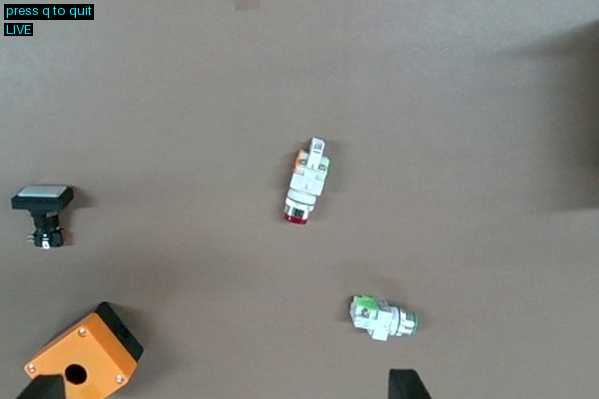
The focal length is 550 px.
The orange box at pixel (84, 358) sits 520 mm from the camera.
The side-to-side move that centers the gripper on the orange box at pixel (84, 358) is 162 mm to the left.
